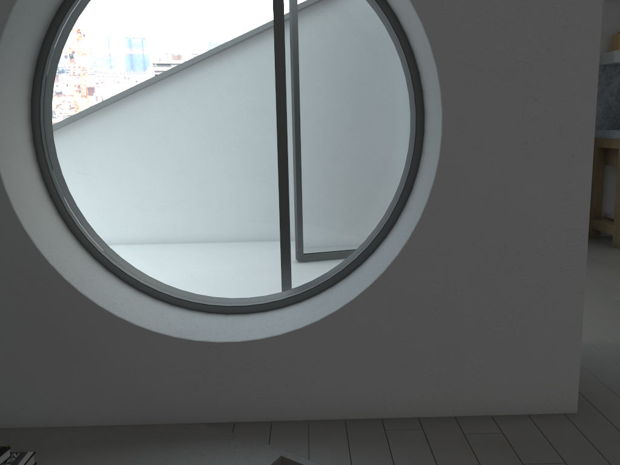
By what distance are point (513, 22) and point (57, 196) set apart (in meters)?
1.73

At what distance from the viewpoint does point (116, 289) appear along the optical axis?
2.01 metres

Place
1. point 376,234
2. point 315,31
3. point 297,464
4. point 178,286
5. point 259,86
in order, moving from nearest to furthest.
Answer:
point 297,464, point 376,234, point 178,286, point 259,86, point 315,31

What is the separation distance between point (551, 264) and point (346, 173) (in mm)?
47108

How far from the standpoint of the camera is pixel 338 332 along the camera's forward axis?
73.4 inches

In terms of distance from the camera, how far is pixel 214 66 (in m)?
21.4

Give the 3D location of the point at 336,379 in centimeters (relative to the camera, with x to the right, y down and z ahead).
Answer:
(10, 57, 189)

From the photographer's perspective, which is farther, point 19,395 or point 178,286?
point 178,286

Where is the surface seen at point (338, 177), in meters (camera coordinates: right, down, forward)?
(2.61, -3.52, 48.77)

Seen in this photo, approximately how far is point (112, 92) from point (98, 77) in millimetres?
1096

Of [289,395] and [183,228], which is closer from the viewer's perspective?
[289,395]

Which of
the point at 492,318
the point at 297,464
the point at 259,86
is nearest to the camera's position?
the point at 297,464

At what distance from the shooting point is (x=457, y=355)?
1884mm

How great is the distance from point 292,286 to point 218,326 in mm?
35924

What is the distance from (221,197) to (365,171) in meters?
28.1

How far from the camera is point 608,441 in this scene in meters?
1.75

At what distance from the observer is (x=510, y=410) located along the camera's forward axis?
75.6 inches

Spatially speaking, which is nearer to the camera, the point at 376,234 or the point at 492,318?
the point at 492,318

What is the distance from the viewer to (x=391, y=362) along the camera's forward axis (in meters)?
1.89

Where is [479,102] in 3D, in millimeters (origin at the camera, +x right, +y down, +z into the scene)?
(550, -372, 1745)

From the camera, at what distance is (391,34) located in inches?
729

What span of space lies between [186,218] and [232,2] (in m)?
16.9

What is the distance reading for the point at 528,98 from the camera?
1746 millimetres
